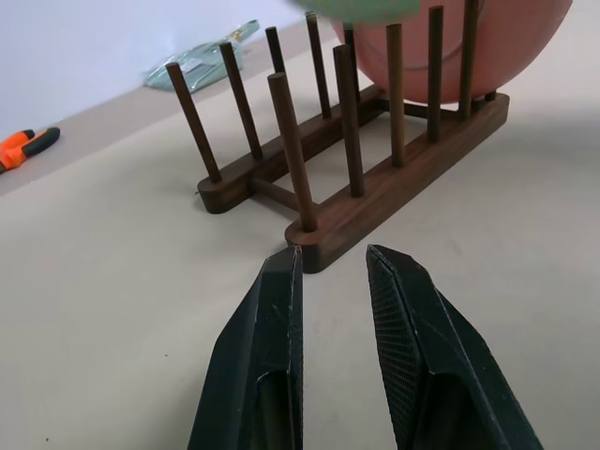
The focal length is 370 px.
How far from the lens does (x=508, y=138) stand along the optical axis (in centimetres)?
25.7

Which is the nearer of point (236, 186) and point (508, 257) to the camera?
point (508, 257)

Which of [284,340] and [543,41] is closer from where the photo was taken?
[284,340]

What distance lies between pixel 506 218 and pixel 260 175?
156 millimetres

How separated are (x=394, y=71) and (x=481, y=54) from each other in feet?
0.28

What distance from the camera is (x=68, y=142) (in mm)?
439

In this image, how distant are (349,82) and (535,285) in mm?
120

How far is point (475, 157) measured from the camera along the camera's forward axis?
245 mm

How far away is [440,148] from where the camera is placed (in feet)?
0.76

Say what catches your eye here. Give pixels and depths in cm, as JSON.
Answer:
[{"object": "rack", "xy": [376, 178], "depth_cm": 21.6}]

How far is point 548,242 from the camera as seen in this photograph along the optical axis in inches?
6.71

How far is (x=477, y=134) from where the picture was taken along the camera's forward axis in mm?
254

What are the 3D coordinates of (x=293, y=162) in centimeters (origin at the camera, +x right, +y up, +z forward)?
(-0.3, 2.9, 16.6)

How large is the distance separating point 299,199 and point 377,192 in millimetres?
52

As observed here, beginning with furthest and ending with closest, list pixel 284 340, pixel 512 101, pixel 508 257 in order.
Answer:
pixel 512 101 → pixel 508 257 → pixel 284 340

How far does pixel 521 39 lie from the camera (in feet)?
0.73

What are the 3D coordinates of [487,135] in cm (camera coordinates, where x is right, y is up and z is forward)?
(13.4, 6.6, 26.3)

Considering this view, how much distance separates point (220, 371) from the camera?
6.2 centimetres
